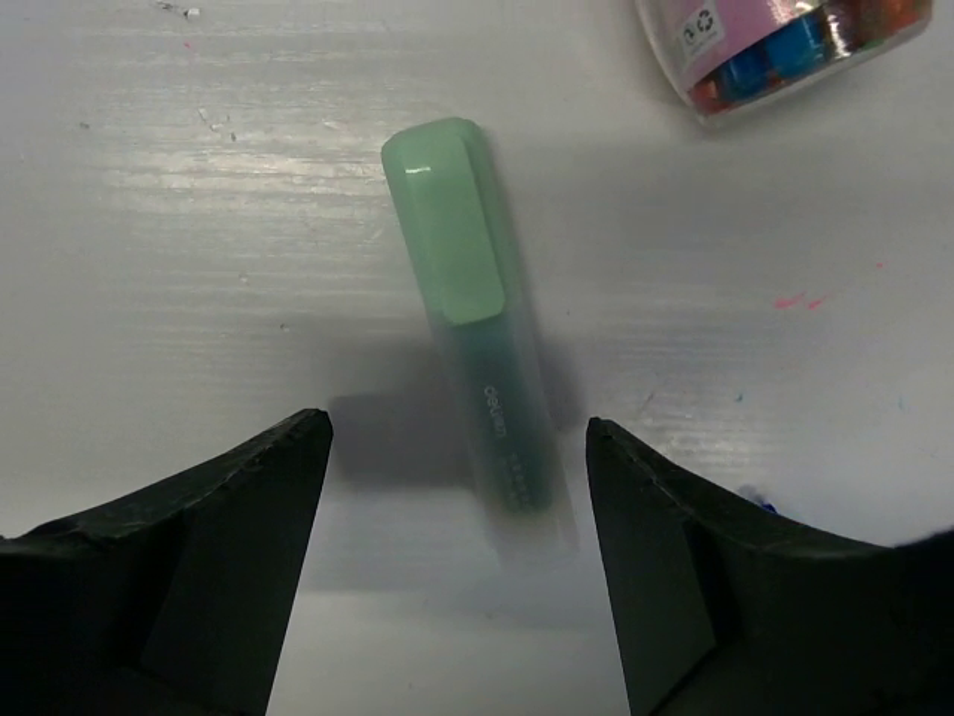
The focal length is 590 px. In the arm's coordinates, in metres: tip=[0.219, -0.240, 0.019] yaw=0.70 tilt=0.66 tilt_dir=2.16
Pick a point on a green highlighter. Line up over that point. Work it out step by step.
Green highlighter: pixel (438, 164)
Spot straight below the gripper: (452, 418)
Offset right in the picture ≈ -0.004 m
Offset up in the picture ≈ 0.064 m
Picture right, in the arm's axes = (cos(yaw), sin(yaw)) = (cos(0.70), sin(0.70)) = (0.765, 0.644)
Picture up, in the arm's axes = (-sin(yaw), cos(yaw)) = (-0.644, 0.765)
Move = offset right × picture right + offset up × picture up = -0.004 × (0.765, 0.644) + 0.064 × (-0.644, 0.765) = (-0.044, 0.046) m
New position = tip + move = (0.219, -0.240) + (-0.044, 0.046) = (0.175, -0.194) m
Distance to move = √((-0.044)² + 0.046²) = 0.064 m
Lined up already (within 0.02 m)? 0.064 ≥ 0.02, so no
